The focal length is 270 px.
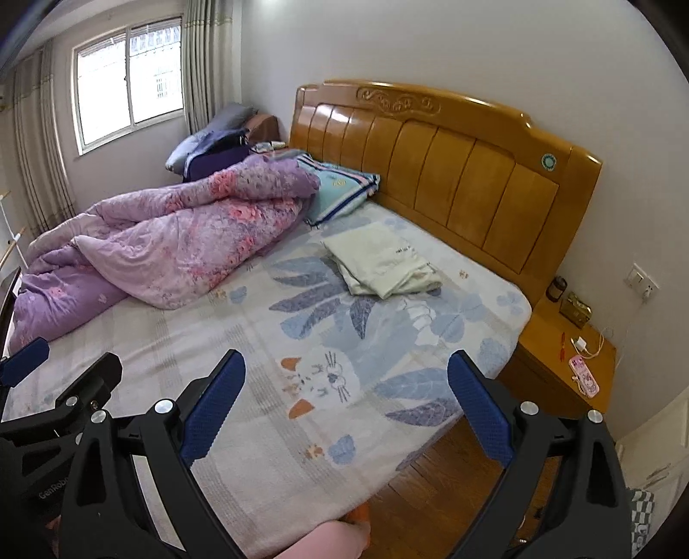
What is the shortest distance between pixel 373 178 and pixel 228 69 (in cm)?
262.8

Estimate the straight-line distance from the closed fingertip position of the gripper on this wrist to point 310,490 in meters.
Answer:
0.491

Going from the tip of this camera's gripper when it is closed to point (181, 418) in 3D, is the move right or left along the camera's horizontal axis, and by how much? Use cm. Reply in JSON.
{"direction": "left", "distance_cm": 5.9}

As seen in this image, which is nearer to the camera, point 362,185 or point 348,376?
point 348,376

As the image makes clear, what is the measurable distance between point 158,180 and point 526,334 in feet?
11.680

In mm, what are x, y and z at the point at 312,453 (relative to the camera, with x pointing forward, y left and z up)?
(483, 69, -369)

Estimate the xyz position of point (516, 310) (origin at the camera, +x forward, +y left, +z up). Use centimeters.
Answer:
(77.6, -59.2, -10.1)

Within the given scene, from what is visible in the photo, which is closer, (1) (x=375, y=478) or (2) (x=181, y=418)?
(2) (x=181, y=418)

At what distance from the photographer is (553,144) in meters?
0.581

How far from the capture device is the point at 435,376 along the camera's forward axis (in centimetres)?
63.4

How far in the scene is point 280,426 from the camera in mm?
525

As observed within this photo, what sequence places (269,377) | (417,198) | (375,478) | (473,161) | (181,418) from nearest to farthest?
(181,418)
(375,478)
(269,377)
(473,161)
(417,198)

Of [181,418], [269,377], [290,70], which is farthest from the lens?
[290,70]

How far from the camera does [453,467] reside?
2.752 feet

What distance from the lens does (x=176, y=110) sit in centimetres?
215.2

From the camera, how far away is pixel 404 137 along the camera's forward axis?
1.049 metres

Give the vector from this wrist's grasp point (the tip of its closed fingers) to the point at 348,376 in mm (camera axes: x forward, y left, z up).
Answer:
(508, -8, -201)

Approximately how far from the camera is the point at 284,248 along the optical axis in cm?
101.7

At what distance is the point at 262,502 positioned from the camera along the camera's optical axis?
368 millimetres

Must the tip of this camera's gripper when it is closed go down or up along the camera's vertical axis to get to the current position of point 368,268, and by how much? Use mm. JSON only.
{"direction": "up", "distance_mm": 81}

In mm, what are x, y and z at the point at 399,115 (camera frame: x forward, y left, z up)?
(1033, -251, 761)

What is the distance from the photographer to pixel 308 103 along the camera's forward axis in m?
1.503

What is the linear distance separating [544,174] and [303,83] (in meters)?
1.769

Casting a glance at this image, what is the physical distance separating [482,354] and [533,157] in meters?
0.679

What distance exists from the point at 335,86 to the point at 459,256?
119.1cm

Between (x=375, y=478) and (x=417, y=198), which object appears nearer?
(x=375, y=478)

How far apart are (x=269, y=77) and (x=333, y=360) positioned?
253.5 centimetres
